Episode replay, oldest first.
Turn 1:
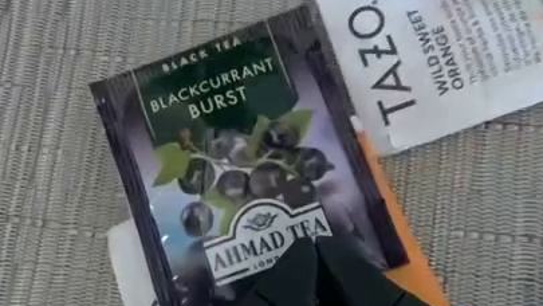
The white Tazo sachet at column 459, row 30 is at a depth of 12.3 cm.
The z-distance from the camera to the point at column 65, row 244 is 12.3 cm.
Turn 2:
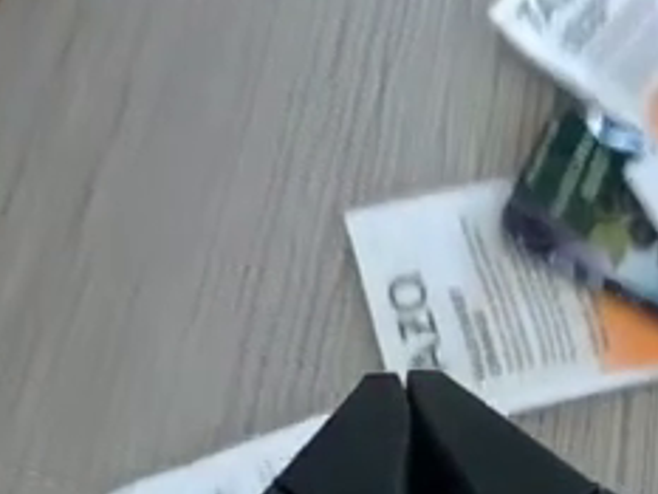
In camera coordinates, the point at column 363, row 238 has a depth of 25.9 cm.
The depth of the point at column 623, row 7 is 29.5 cm.
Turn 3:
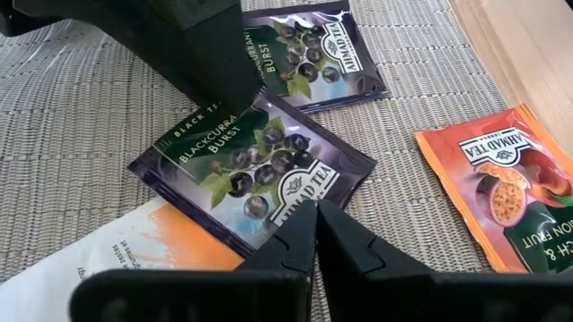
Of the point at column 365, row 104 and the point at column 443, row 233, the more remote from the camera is the point at column 365, row 104.
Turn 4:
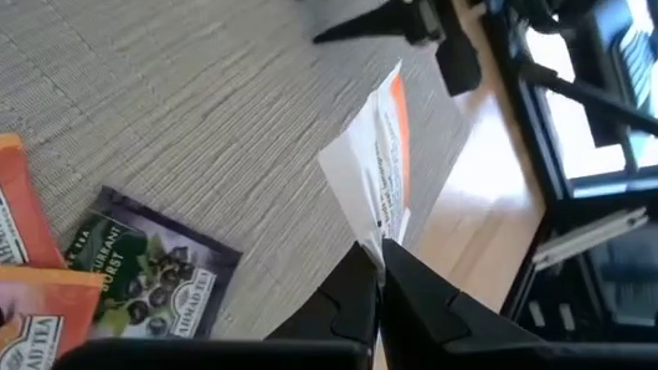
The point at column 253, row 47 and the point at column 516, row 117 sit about 42.4 cm from each other.
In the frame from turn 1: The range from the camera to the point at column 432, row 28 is 12.4 cm.
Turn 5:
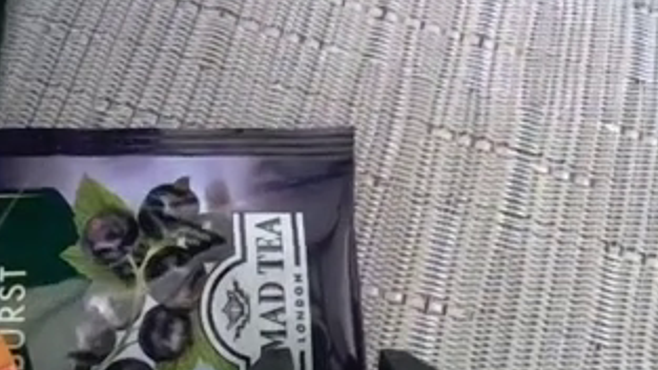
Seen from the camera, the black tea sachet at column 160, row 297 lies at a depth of 10.1 cm.
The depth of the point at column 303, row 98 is 12.3 cm.
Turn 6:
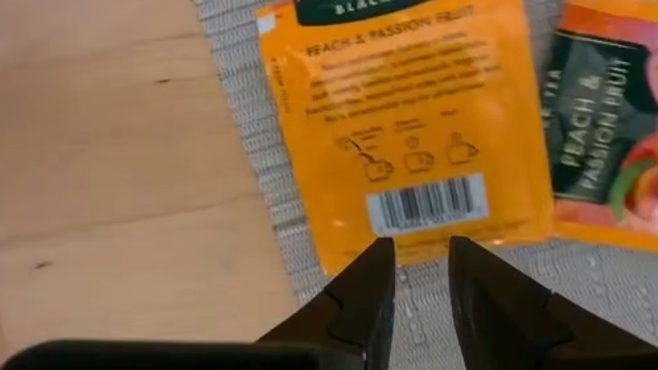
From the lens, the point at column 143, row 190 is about 12.8 cm away.
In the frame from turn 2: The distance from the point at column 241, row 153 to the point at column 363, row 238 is 4.4 cm.
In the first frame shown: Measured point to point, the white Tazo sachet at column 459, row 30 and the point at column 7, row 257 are 14.5 cm apart.
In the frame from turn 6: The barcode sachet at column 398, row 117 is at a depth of 10.7 cm.
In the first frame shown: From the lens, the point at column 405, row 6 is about 12.6 cm away.
